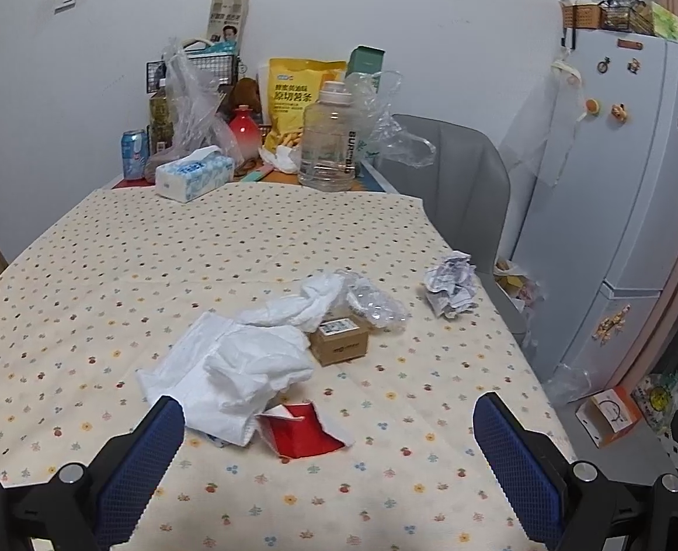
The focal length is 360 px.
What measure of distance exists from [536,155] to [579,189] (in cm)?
23.0

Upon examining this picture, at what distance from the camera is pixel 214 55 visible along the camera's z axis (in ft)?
2.661

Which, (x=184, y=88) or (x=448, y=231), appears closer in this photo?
(x=184, y=88)

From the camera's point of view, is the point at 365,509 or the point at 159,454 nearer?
the point at 159,454

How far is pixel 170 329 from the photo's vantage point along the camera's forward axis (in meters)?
0.320

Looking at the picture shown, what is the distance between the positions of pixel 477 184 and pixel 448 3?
0.649m

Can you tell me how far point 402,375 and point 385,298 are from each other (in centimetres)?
8.7

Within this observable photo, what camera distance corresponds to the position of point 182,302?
35.8 centimetres

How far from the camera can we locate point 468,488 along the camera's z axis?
216 mm

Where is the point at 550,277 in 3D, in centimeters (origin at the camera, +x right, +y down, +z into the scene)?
(81.0, -0.4, 120.3)

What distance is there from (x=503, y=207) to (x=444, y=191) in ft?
0.675

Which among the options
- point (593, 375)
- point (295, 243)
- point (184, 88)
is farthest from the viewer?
point (593, 375)

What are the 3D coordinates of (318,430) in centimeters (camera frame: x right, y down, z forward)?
(-1.4, 11.1, 24.1)

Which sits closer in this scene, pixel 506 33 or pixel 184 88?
pixel 184 88

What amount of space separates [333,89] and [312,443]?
63.6 centimetres

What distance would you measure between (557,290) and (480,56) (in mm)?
889

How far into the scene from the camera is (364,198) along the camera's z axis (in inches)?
28.18

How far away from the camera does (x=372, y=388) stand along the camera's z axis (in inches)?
11.56

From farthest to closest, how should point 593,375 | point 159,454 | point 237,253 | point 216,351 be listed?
point 593,375, point 237,253, point 216,351, point 159,454

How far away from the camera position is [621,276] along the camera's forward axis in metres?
0.879

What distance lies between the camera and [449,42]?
984mm

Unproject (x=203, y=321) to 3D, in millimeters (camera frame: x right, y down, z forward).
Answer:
(-117, 39, 293)

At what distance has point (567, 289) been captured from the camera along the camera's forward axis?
111.2cm
